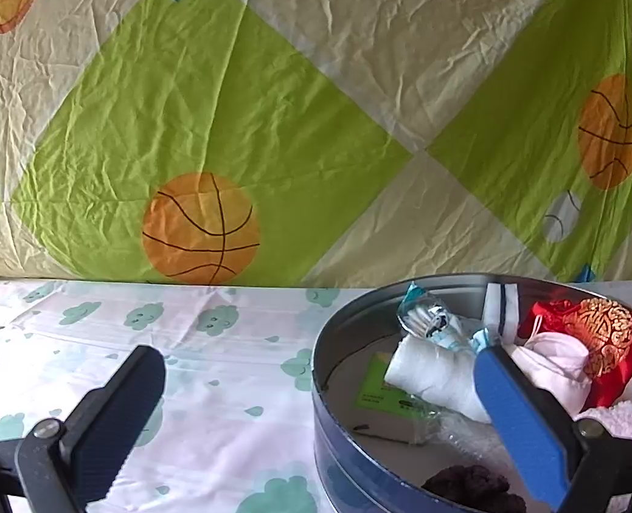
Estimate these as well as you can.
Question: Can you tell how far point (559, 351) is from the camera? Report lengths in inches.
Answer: 7.5 in

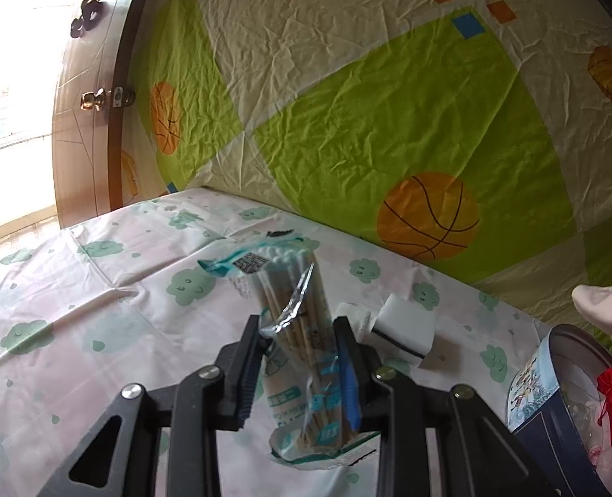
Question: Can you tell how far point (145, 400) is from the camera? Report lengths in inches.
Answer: 2.4 in

